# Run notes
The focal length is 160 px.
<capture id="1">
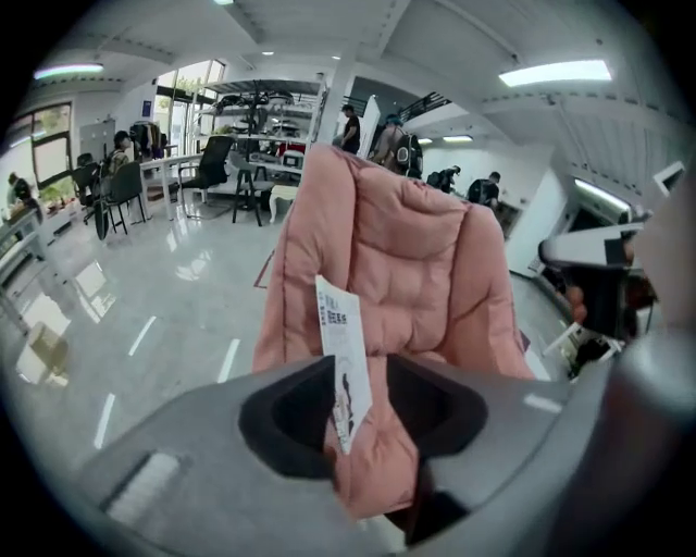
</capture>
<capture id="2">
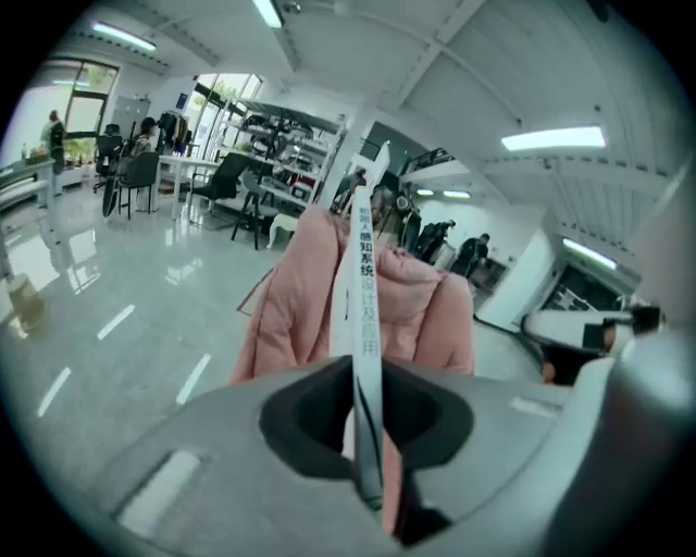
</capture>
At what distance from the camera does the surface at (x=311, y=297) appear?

Close to 0.365 m.

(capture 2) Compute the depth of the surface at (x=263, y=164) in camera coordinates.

Somewhere near 1.905 m.

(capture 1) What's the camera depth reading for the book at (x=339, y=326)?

Roughly 0.288 m from the viewpoint.

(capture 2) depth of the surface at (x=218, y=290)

The camera is 1.055 m from the surface at (x=218, y=290).

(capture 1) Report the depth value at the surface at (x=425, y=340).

It's about 0.460 m away.

